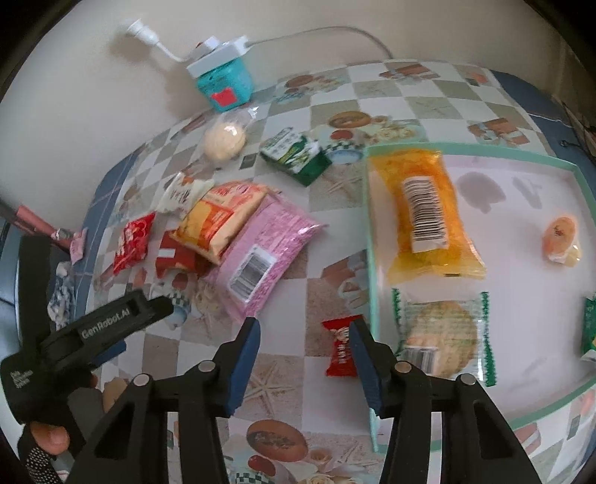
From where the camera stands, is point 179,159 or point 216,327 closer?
point 216,327

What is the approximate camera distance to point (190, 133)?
359 millimetres

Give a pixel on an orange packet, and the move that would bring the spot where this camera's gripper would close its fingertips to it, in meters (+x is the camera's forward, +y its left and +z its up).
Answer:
[425, 208], offset (-0.003, -0.076, 0.070)

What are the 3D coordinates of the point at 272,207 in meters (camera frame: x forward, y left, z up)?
(0.178, 0.023, 0.044)

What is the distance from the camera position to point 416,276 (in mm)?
142

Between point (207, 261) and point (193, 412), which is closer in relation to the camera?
point (193, 412)

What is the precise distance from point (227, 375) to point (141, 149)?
62.5 cm

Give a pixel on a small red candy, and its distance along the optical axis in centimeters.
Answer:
(340, 348), 14.4 centimeters

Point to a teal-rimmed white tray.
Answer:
(372, 223)

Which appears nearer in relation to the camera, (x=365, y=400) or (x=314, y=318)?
(x=365, y=400)

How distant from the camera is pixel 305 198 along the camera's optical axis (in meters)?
0.212

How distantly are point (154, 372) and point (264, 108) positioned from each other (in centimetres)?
39.9

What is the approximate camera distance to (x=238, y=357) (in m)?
0.082

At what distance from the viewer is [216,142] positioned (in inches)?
9.55

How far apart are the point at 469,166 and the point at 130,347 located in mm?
438

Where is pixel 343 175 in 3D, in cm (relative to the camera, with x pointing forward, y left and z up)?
(20.9, -4.1, 8.5)

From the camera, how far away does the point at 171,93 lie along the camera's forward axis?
33.9 centimetres

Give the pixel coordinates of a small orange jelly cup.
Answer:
(561, 234)

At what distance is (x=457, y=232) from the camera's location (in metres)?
0.120

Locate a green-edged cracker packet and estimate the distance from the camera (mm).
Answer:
[441, 339], 117 mm

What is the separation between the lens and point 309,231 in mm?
174
